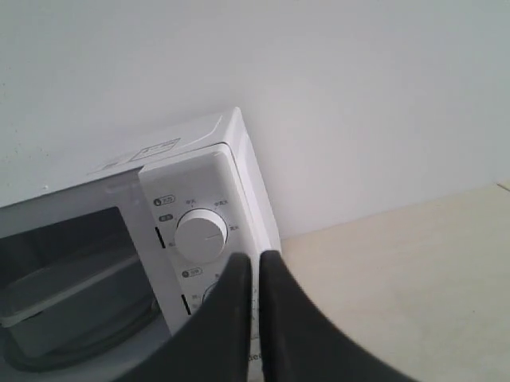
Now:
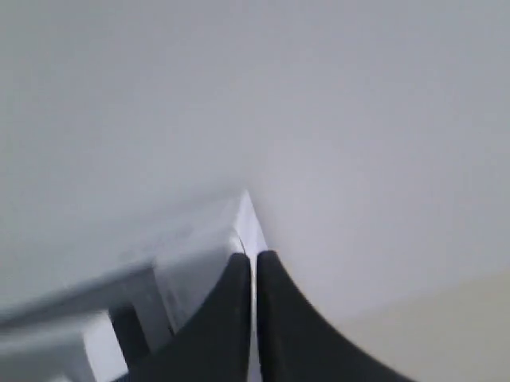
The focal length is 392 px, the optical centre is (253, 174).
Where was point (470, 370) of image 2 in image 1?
[454, 291]
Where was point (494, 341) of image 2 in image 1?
[479, 265]
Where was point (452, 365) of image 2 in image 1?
[436, 286]
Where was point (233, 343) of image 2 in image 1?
on the gripper
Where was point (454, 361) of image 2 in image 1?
[439, 282]
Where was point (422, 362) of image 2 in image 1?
[408, 283]
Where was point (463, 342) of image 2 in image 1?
[448, 265]
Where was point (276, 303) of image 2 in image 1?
on the gripper
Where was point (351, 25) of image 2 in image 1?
out of view
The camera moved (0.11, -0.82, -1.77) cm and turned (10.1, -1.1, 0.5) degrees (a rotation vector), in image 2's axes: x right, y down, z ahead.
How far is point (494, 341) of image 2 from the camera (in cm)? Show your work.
Match in image 1: (479, 265)
Lens distortion: small
With the camera's turn undone = (479, 265) rotated by (-10.1, 1.1, -0.5) degrees = (504, 341)
Shift in x = 504 − 494 = 10 px
Pixels from centre = 504 − 253 = 251 px
Depth = (focal length × move right − pixels from centre × move ahead) ÷ shift = (392 × 0.11 − 251 × (-1.77)) ÷ 10 = (43.12 − (-444.27)) ÷ 10 = 487.39 ÷ 10 = 48.7 cm
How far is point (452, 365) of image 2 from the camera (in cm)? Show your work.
Match in image 1: (436, 286)
Lens distortion: small
With the camera's turn undone = (436, 286) rotated by (-10.1, 1.1, -0.5) degrees = (460, 365)
Shift in x = 460 − 452 = 8 px, too small to triangulate
Estimated depth ≈ 47.7 cm
